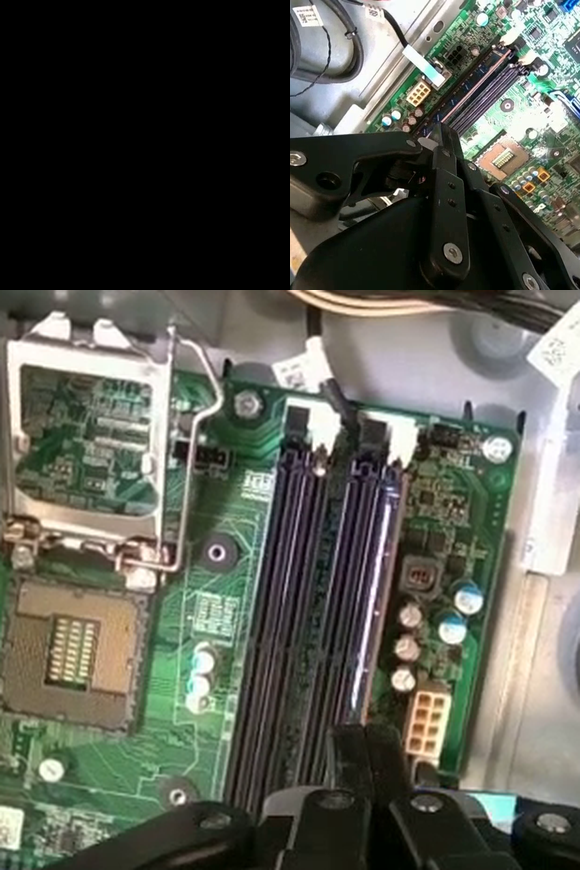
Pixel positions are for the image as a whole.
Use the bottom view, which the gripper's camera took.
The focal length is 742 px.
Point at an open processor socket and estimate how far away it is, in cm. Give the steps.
Pixel: (72, 653)
Endpoints: (3, 644), (143, 664)
Span in the image = sqrt((143 - 3)^2 + (664 - 644)^2) = 141 px
Real span ≈ 4.2 cm
Depth = focal length * real span / span in the image = 742 * 4.2 / 141 = 22.1 cm
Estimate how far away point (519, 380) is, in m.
0.220
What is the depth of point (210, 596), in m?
0.217
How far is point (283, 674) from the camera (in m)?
0.212
